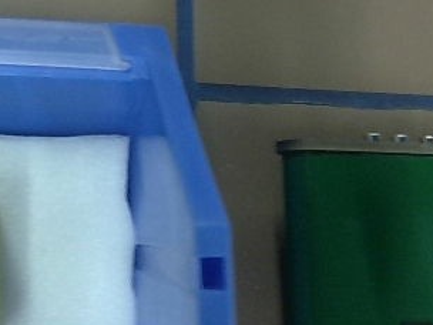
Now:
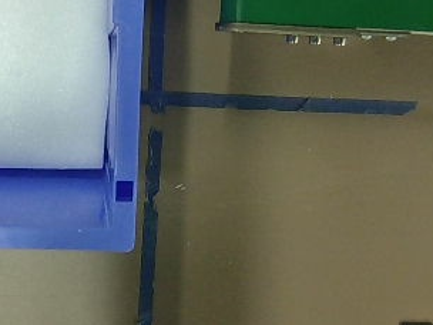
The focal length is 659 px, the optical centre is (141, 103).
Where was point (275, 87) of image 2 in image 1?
out of view
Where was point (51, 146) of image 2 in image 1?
out of view
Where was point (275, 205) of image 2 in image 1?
out of view
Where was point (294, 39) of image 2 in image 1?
out of view
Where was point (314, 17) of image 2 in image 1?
out of view
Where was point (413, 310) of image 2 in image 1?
out of view
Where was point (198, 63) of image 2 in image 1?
out of view
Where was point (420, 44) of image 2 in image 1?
out of view
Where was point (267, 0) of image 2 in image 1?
out of view
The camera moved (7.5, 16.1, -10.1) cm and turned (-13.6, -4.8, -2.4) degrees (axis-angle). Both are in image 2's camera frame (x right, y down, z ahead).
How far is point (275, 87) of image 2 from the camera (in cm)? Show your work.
Match in image 1: out of view, so can't triangulate
Depth by eye ~ 45.4 cm
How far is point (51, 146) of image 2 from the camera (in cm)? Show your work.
Match in image 1: out of view, so can't triangulate
Depth by eye ~ 42.1 cm
